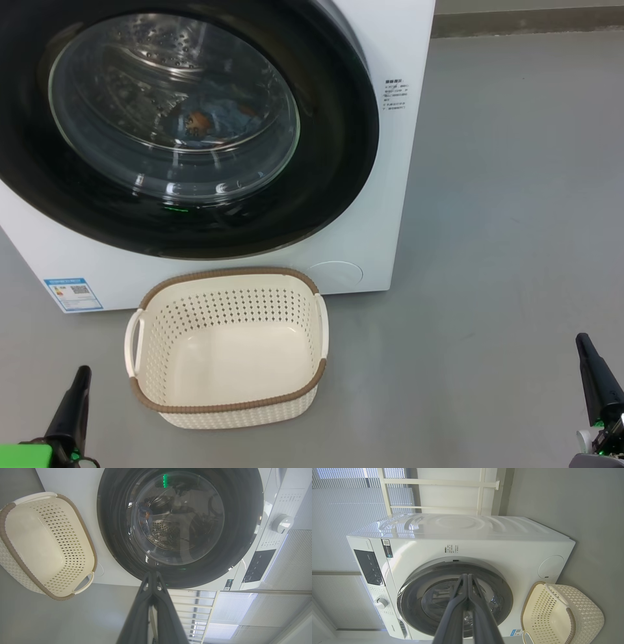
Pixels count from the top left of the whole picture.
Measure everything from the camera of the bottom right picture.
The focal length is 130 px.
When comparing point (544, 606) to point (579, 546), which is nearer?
point (579, 546)

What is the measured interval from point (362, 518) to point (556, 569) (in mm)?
1507

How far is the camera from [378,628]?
1813 millimetres

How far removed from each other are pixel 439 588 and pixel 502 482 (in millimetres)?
977

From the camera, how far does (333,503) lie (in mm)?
1040

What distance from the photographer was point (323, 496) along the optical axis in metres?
1.000

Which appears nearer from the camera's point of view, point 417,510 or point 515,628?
point 515,628

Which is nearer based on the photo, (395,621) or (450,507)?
(395,621)

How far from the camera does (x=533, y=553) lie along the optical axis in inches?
17.72

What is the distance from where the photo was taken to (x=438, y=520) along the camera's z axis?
1.850 ft

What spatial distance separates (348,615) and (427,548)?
6.975ft

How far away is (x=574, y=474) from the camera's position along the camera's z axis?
0.469 m

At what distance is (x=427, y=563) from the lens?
0.428 metres

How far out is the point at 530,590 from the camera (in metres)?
0.529

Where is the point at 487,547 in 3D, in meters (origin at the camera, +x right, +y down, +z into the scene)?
(0.062, -0.026, 0.423)

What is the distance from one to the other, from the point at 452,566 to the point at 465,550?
0.225ft

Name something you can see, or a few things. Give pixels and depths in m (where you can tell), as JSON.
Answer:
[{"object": "washing machine", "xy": [479, 541], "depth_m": 0.410}, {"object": "cream basket", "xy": [568, 617]}]

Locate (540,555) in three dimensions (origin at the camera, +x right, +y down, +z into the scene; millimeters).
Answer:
(253, -1, 456)
